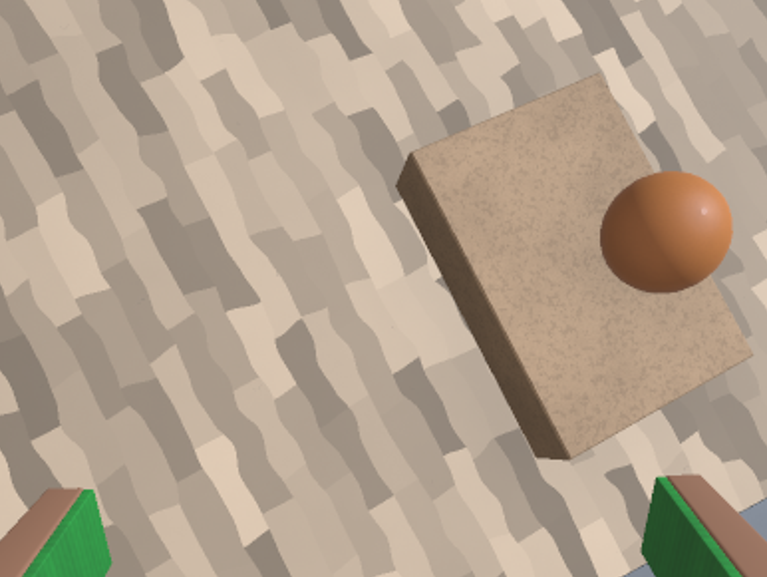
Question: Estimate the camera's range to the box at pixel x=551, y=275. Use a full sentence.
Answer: Relative to the camera, the box at pixel x=551, y=275 sits at a depth of 230 millimeters.

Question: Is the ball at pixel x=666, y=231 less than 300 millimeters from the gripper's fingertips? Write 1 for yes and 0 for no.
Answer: 1

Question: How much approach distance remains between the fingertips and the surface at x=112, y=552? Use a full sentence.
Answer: Ignoring sideways offset, the surface at x=112, y=552 is ahead of the fingertips along the gripper's pointing direction by 109 millimeters.

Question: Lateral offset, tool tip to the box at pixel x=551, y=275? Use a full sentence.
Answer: Measured sideways from the fingers, the position of the box at pixel x=551, y=275 is 69 millimeters to the right.

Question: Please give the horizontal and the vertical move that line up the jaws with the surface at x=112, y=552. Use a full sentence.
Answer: To line the gripper up with the surface at x=112, y=552, it should move 97 millimeters to the left and 102 millimeters down.

